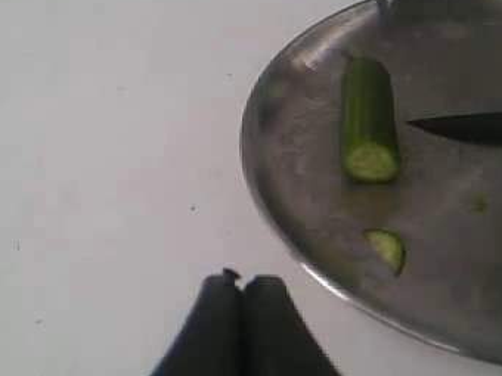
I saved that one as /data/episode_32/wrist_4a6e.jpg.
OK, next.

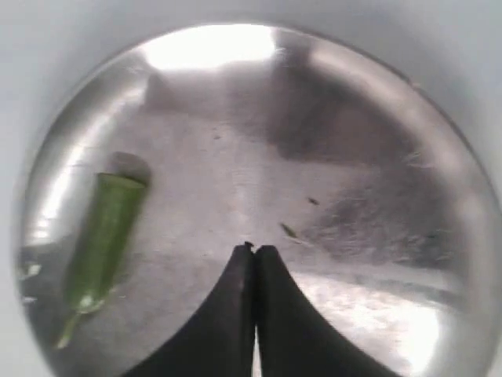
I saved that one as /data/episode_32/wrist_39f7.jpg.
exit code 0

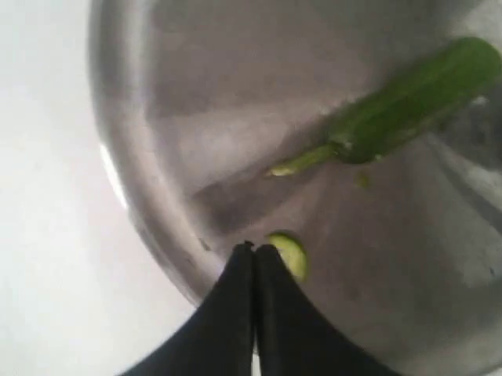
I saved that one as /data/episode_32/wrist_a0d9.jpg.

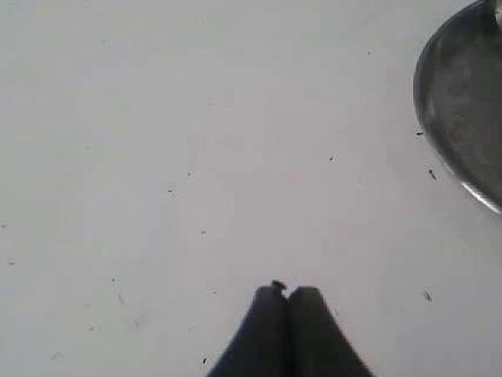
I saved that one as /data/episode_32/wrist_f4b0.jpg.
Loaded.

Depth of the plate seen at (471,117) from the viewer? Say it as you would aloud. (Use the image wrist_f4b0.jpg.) thirteen inches
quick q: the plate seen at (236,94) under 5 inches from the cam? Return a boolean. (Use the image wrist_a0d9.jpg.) false
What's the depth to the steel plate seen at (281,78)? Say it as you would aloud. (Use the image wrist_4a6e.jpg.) fifteen inches
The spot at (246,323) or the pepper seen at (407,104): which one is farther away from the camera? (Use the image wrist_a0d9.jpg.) the pepper seen at (407,104)
